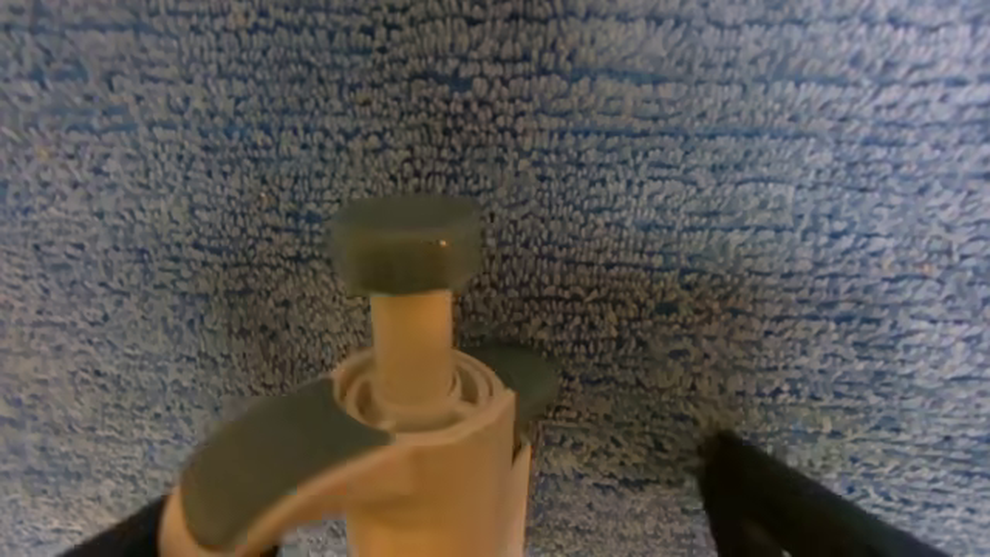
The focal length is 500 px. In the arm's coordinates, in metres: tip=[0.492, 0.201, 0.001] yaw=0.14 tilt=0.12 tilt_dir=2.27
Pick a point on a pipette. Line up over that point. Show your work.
Pipette: pixel (415, 451)
Where the gripper would land: (485, 465)
Offset right in the picture ≈ -0.006 m
Offset up in the picture ≈ 0.024 m
Picture right, in the arm's axes = (cos(yaw), sin(yaw)) = (cos(0.14), sin(0.14)) = (0.990, 0.140)
Picture up, in the arm's axes = (-sin(yaw), cos(yaw)) = (-0.140, 0.990)
Move = offset right · picture right + offset up · picture up = -0.006 · (0.990, 0.140) + 0.024 · (-0.140, 0.990) = (-0.009, 0.023) m
Target = tip + move = (0.492, 0.201) + (-0.009, 0.023) = (0.483, 0.224) m
Length of the move = √((-0.009)² + 0.023²) = 0.025 m
Lined up before moving (within 0.02 m)? 0.025 ≥ 0.02, so no
